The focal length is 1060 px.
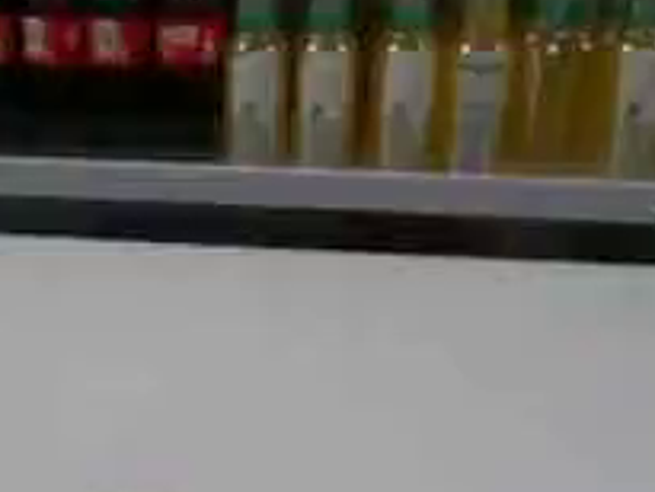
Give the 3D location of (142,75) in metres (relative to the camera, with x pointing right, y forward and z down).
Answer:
(-0.193, 1.105, -0.176)

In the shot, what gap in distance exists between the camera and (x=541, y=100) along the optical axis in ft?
3.692

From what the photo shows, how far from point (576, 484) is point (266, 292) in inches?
8.13

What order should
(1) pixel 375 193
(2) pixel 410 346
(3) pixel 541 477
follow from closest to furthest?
(3) pixel 541 477 → (2) pixel 410 346 → (1) pixel 375 193

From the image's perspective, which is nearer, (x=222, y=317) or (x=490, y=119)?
(x=222, y=317)

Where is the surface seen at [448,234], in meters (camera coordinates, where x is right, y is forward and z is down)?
(0.130, 1.276, -0.009)

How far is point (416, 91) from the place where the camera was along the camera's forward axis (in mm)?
1112

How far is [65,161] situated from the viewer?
108.9cm

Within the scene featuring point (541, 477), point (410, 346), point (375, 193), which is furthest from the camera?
point (375, 193)

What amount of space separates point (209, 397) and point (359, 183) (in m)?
0.714

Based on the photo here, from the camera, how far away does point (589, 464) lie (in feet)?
1.243

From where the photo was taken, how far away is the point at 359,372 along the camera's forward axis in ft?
1.444

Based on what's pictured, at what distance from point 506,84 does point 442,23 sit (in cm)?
8.7

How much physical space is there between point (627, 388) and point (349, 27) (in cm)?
73.3

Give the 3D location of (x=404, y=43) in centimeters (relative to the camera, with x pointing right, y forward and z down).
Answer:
(6.6, 110.9, -19.4)

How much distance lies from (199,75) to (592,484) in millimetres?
816

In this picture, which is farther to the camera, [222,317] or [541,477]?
[222,317]

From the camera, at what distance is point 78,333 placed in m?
0.455

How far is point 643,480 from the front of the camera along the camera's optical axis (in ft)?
1.213

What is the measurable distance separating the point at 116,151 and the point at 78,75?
0.088 meters

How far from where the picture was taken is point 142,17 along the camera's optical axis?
1.094 meters

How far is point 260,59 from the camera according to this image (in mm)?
1102

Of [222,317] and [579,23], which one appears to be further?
[579,23]
